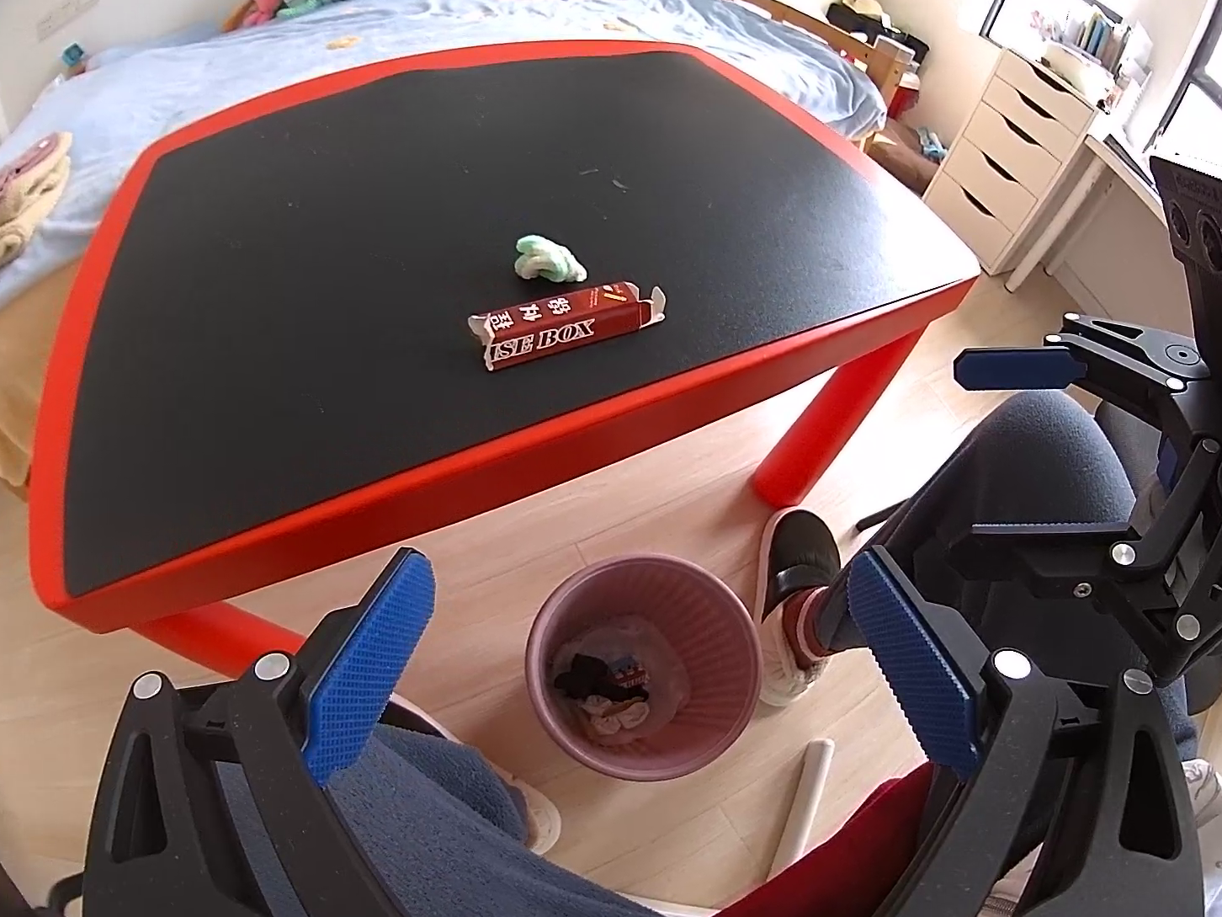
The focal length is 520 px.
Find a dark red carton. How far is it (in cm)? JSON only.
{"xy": [565, 333], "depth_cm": 23.7}
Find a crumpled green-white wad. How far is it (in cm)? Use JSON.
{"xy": [549, 259], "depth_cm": 25.1}
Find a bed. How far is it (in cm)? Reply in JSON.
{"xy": [466, 30], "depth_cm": 68.5}
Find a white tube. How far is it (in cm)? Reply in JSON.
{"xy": [808, 789], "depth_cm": 50.5}
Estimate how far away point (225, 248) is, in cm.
24.2
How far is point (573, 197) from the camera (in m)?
0.314
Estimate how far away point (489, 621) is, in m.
0.589
